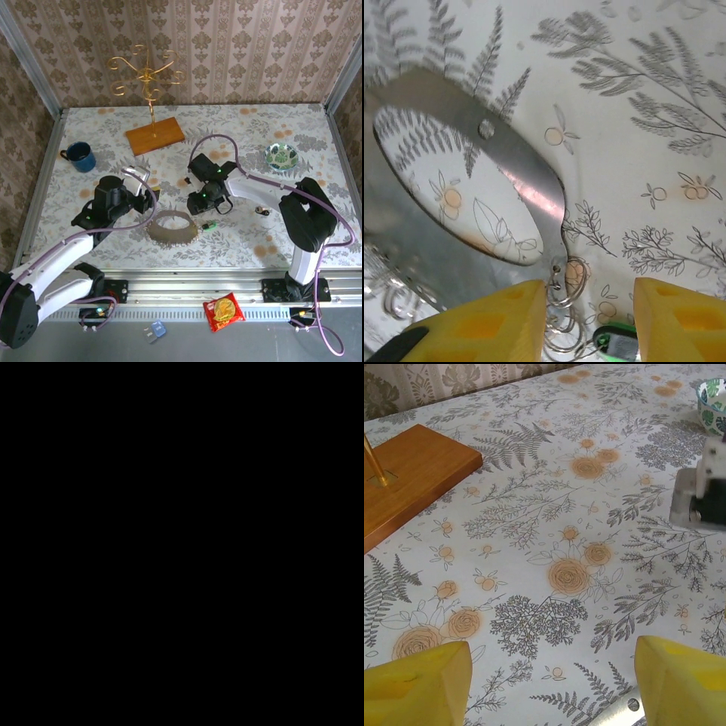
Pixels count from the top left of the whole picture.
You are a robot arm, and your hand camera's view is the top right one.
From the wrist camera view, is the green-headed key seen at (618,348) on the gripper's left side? no
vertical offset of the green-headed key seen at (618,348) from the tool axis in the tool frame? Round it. down: 6 centimeters
